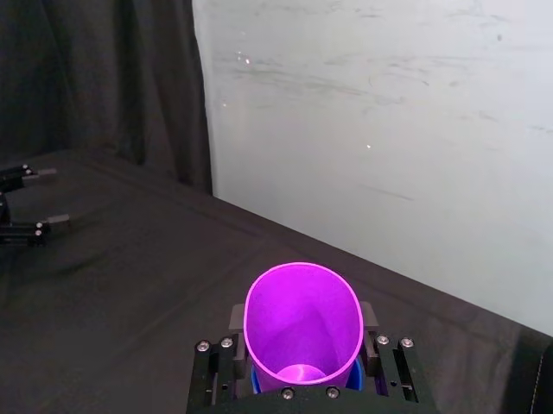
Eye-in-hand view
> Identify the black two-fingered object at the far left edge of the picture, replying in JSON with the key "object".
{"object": "robot gripper"}
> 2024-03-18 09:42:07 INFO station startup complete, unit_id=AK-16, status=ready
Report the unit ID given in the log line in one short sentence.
The unit ID is AK-16.
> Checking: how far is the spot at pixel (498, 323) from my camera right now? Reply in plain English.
13.6 inches.
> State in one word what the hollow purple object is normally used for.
Drinking
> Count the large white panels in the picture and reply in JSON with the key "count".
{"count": 1}
